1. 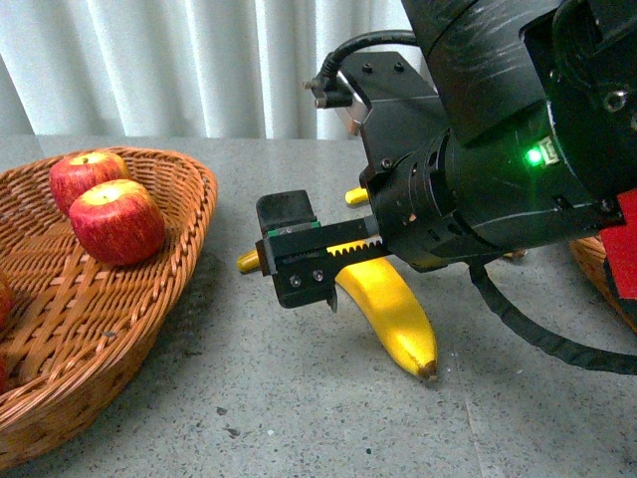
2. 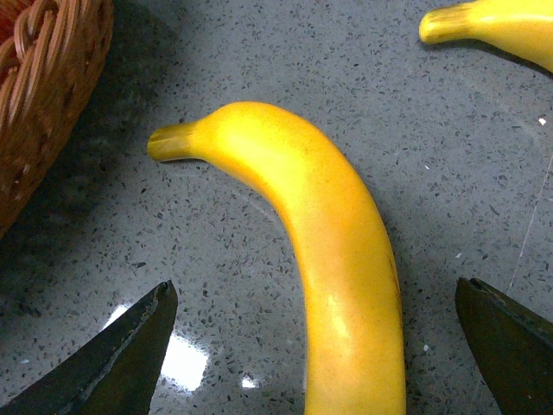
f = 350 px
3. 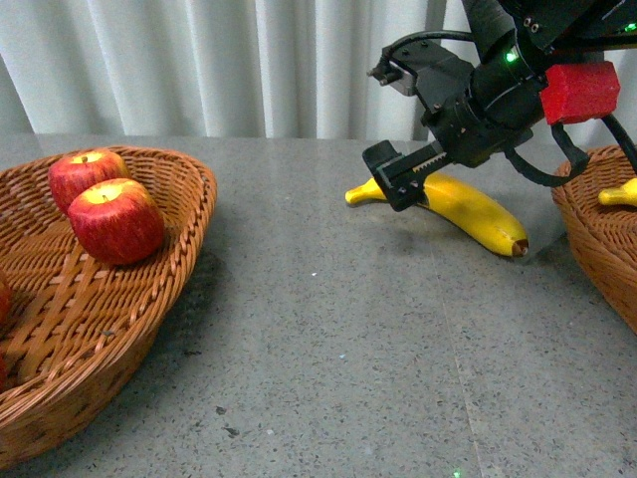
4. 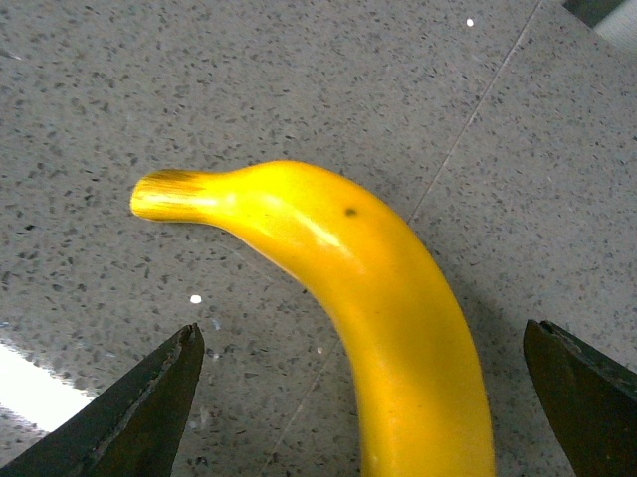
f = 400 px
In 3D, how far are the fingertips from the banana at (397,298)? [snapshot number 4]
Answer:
I'd put it at 0.019 m.
